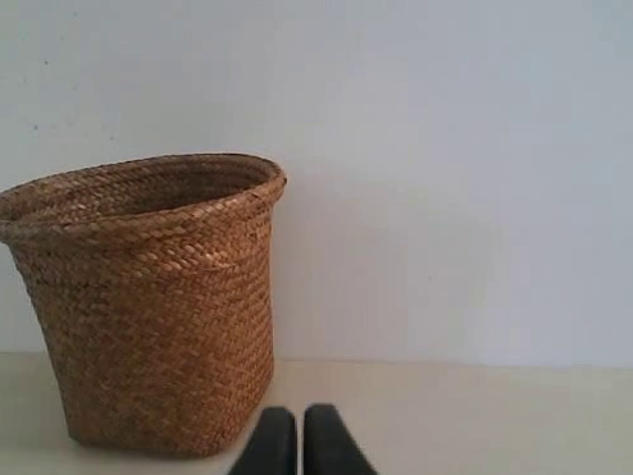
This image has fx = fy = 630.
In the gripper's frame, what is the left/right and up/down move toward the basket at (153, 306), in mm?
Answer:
left by 108 mm, down by 114 mm
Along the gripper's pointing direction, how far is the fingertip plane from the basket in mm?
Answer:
around 337 mm
